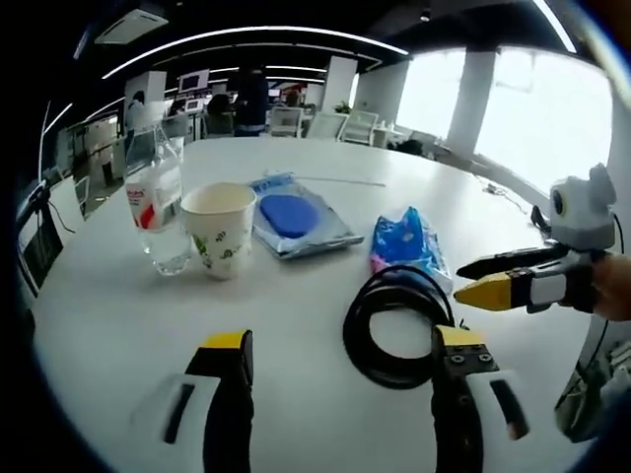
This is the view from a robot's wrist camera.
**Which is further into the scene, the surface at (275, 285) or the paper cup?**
The surface at (275, 285).

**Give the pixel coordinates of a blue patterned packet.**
(406, 241)

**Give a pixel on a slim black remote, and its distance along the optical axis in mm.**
The camera can't see the slim black remote from here.

